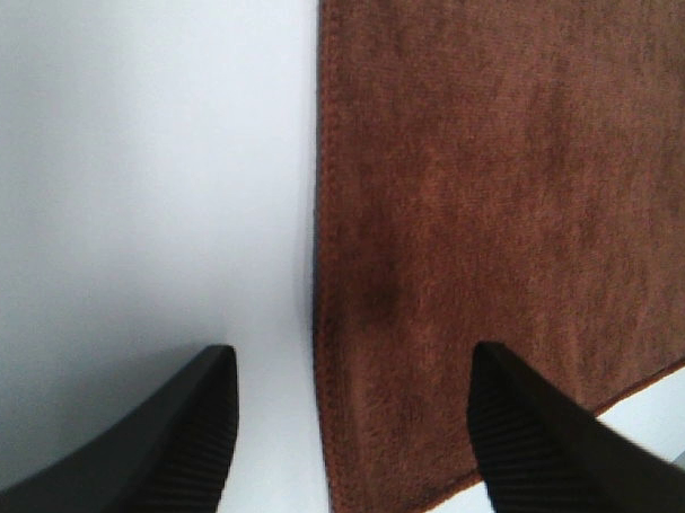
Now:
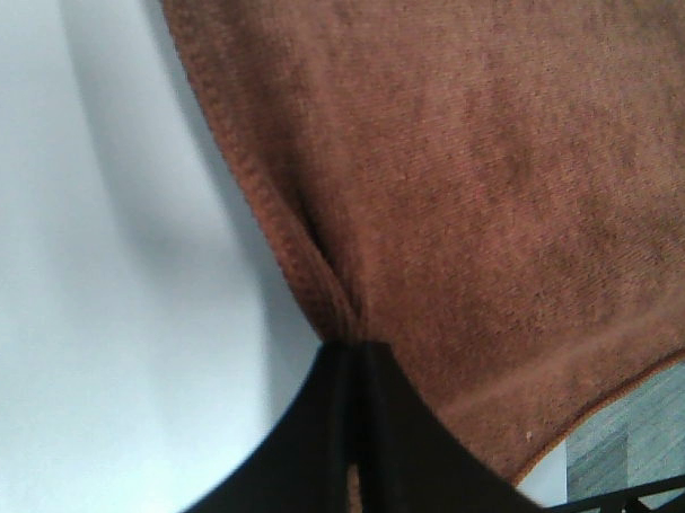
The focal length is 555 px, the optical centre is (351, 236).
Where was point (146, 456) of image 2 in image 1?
out of view
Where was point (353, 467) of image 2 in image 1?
on the gripper
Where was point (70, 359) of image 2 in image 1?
out of view
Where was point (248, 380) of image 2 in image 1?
out of view
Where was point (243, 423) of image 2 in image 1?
out of view
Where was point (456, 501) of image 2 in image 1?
on the gripper
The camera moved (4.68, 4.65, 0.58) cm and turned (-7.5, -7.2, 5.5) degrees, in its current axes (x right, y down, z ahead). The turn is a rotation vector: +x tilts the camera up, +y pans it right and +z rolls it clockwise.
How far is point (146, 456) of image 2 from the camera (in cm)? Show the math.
In image 1: out of view, so can't triangulate
Depth ≈ 14.4 cm
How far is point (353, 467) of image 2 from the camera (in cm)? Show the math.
In image 1: it moves with the camera, so can't triangulate
Depth ≈ 11.0 cm
